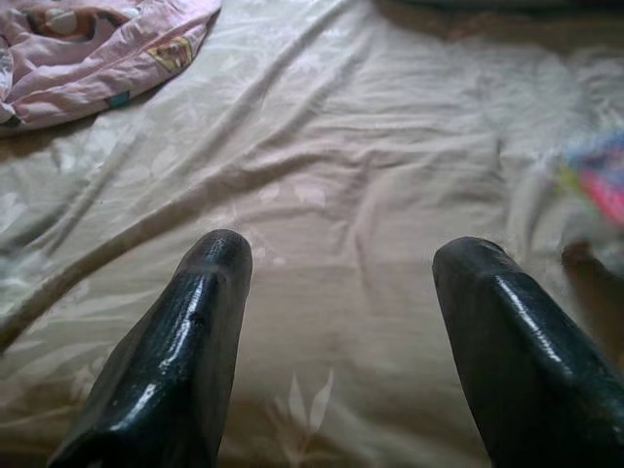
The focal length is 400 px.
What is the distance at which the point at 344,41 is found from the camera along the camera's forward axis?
62.9 cm

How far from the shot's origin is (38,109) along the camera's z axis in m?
0.465

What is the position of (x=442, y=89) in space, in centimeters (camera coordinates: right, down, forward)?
(17.2, -18.9, 52.0)

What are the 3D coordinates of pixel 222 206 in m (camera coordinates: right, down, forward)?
(-0.088, -0.025, 0.388)

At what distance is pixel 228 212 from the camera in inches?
15.07

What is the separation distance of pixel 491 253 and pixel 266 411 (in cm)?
23.4

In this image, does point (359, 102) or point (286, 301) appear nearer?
point (286, 301)

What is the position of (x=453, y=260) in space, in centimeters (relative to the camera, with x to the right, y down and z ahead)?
(3.3, 0.7, 9.3)

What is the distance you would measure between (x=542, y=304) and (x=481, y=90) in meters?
0.522

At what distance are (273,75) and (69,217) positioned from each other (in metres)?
0.326

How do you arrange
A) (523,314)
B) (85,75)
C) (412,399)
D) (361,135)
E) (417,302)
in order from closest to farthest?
(523,314) < (412,399) < (417,302) < (361,135) < (85,75)

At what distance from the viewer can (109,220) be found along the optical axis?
381 mm

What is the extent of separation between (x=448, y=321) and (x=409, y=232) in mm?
264

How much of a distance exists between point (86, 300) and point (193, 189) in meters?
0.141

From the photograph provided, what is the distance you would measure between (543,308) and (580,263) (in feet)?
1.020

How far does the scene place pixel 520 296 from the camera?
0.067 m

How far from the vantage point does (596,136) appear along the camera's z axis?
0.429 meters

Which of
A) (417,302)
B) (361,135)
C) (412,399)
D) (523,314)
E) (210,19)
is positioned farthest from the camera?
(210,19)

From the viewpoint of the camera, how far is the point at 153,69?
1.790 feet

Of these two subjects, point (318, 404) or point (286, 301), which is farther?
point (286, 301)

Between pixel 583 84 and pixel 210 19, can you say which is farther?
pixel 210 19

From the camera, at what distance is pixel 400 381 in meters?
0.273

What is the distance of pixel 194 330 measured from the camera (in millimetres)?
62
